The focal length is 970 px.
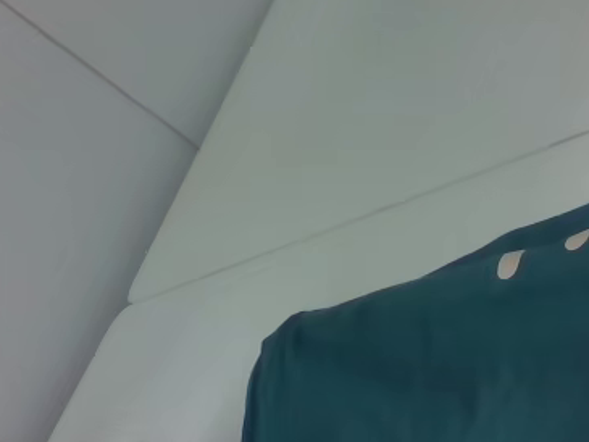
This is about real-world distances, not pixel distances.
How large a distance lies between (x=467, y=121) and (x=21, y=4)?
55.8 centimetres

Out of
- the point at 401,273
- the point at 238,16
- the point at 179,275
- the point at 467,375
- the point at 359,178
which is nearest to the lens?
the point at 467,375

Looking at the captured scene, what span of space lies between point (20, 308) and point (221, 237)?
0.23 meters

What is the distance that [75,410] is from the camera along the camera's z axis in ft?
2.93

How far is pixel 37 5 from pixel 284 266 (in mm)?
464

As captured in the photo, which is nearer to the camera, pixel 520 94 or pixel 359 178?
pixel 520 94

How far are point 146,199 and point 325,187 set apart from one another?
1.162 ft

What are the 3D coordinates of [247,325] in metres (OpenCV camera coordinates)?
(-0.034, 0.075, 0.701)

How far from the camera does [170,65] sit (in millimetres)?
1087

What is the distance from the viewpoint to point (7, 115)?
37.91 inches

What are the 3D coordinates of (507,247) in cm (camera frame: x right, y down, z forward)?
(10.8, 1.4, 50.1)

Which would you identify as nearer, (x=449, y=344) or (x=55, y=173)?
(x=449, y=344)

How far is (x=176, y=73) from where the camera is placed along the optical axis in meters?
1.09

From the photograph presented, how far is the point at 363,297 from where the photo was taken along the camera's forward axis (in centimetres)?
58.0

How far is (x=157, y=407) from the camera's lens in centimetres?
74.3

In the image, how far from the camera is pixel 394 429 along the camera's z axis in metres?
0.48

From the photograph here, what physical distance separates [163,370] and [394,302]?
0.29 meters

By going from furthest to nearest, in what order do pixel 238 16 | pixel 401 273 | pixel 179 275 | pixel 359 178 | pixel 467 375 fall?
pixel 238 16 > pixel 179 275 > pixel 359 178 > pixel 401 273 > pixel 467 375

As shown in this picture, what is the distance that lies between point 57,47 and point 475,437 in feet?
2.35

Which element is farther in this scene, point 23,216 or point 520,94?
point 23,216

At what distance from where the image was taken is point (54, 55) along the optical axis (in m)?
1.00

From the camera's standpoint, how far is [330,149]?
77.5 centimetres

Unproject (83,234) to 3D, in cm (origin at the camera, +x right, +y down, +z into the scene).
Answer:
(-21.5, 1.4, 98.8)
